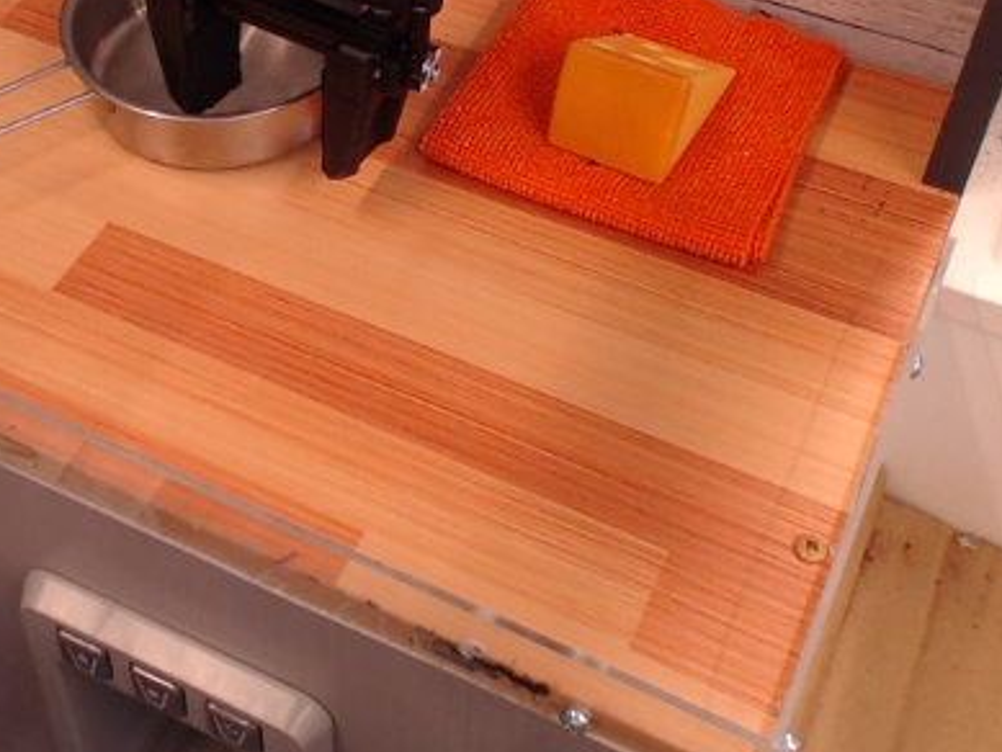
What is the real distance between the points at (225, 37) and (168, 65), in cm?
2.1
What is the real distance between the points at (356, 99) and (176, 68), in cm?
6.7
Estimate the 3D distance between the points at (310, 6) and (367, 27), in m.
0.02
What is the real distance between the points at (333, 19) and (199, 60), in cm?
5.3
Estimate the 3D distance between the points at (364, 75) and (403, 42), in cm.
1.5
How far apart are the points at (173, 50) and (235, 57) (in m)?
0.03
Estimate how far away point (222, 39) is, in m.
0.48
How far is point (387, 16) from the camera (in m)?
0.43
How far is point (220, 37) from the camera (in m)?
0.48
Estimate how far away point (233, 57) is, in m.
0.49
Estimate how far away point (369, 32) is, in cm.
42.6
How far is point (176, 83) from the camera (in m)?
0.47
